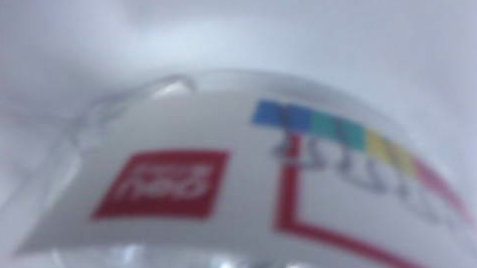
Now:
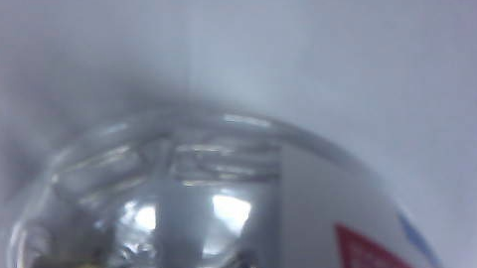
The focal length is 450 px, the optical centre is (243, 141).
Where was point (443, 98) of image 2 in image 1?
out of view
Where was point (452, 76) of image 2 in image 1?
out of view
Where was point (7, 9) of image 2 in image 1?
out of view
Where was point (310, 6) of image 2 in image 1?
out of view
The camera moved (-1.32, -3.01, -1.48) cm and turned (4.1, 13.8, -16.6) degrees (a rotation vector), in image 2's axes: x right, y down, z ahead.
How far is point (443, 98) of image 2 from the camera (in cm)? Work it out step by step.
Match in image 1: out of view, so can't triangulate
Estimated depth ≈ 7.8 cm
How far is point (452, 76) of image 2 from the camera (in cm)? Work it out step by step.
Match in image 1: out of view, so can't triangulate
Estimated depth ≈ 7.6 cm
